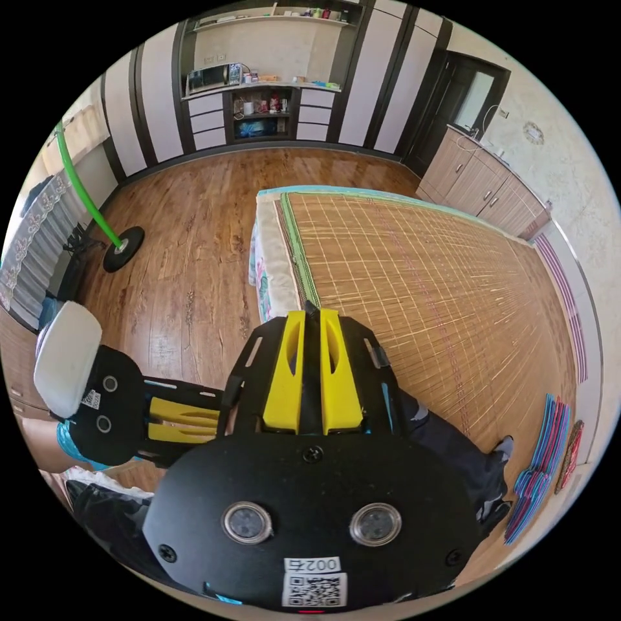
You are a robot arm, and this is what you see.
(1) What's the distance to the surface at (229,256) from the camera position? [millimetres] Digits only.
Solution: 1220
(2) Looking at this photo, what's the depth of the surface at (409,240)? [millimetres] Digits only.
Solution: 439
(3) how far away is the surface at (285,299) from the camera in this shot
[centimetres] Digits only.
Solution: 31.0
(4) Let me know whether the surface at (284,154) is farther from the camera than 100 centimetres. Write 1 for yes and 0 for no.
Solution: 1
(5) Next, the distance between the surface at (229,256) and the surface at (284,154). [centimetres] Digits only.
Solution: 219.0
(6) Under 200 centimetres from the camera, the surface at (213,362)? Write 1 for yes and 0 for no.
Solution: 1
